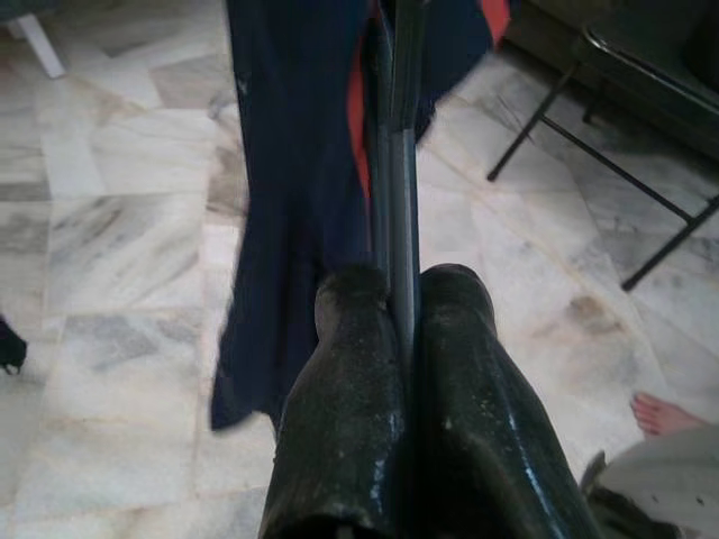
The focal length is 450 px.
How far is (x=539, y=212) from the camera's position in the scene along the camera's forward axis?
107.1cm

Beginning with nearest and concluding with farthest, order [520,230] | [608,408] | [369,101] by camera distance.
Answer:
1. [369,101]
2. [608,408]
3. [520,230]

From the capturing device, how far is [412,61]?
81mm

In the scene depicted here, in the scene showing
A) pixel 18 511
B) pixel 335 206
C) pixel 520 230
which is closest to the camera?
pixel 335 206

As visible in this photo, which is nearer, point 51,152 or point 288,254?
point 288,254

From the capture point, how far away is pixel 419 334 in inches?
2.97

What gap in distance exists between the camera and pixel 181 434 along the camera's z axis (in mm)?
748

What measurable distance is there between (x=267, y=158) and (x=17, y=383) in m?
0.868

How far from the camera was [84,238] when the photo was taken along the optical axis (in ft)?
3.058

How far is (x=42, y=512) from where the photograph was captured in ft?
2.208

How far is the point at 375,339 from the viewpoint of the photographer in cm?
6.7

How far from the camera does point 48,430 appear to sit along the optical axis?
73.2 centimetres

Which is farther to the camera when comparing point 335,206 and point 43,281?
point 43,281

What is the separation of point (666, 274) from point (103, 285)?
3.933 feet

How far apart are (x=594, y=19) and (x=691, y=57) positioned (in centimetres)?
18.3

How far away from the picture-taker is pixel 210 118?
115.3 centimetres

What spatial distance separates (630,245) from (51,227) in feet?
4.213

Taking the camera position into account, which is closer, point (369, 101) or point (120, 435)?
point (369, 101)

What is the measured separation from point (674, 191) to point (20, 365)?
1481 millimetres

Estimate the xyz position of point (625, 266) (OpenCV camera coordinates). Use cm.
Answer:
(59.6, -1.5, 101.2)

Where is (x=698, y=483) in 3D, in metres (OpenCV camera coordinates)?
(0.232, 0.144, 0.309)

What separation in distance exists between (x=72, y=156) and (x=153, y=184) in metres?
0.219

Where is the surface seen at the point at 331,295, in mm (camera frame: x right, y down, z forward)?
(-5, 4, 80)
